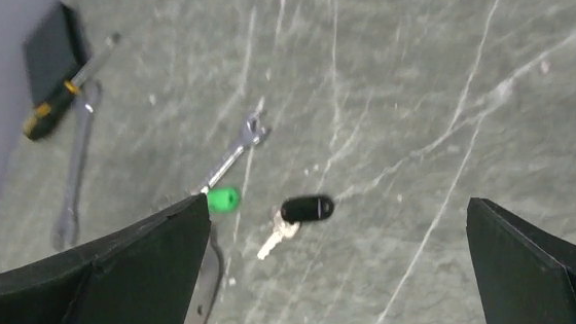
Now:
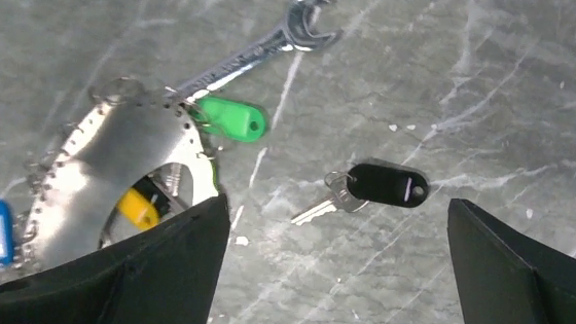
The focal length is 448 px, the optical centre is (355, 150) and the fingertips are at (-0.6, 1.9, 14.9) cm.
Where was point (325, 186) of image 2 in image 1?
[273, 224]
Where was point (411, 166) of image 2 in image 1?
[321, 192]
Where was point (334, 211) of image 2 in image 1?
[281, 240]
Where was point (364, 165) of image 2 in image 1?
[291, 200]
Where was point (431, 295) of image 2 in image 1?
[351, 284]
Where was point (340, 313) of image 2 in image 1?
[295, 318]
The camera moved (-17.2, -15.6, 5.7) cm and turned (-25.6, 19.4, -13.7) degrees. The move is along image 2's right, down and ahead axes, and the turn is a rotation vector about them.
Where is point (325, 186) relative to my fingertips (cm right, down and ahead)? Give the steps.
In image 1: (273, 224)
Lens distortion: small
Without the rotation = (273, 224) rotated by (25.6, -19.4, 13.7) degrees = (98, -32)
Shift in x = 98 - 325 = -227 px
Pixels from centre = 98 - 355 = -257 px
Depth = (focal length × move right - pixels from centre × move ahead) / shift = (448 × (-17.2) - (-257) × 5.7) / (-227) = (-7705.6 - (-1464.9)) / (-227) = -6240.7 / (-227) = 27.5 cm
Right of the camera = (x - centre x) × depth / focal length = (325 - 355) × 27.5 / 448 = -1.8 cm
Down from the camera = (y - centre y) × depth / focal length = (186 - 150) × 27.5 / 448 = 2.2 cm
Offset = (right, down, depth) - fingertips = (-1.8, 2.2, 27.5) - (-0.6, 1.9, 14.9) = (-1.2, 0.3, 12.6) cm
Is that point where the fingertips would close? no
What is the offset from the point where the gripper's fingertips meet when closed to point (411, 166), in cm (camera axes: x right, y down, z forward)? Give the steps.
In image 1: (321, 192)
Lens distortion: small
Without the rotation = (321, 192) rotated by (25.6, -19.4, 13.7) degrees = (164, -53)
Shift in x = 164 - 411 = -247 px
Pixels from centre = 164 - 355 = -191 px
Depth = (focal length × move right - pixels from centre × move ahead) / shift = (448 × (-17.2) - (-191) × 5.7) / (-247) = (-7705.6 - (-1088.7)) / (-247) = -6616.9 / (-247) = 26.8 cm
Right of the camera = (x - centre x) × depth / focal length = (411 - 355) × 26.8 / 448 = 3.4 cm
Down from the camera = (y - centre y) × depth / focal length = (166 - 150) × 26.8 / 448 = 1.0 cm
Offset = (right, down, depth) - fingertips = (3.4, 1.0, 26.8) - (-0.6, 1.9, 14.9) = (4.0, -0.9, 11.9) cm
Is that point where the fingertips would close? no
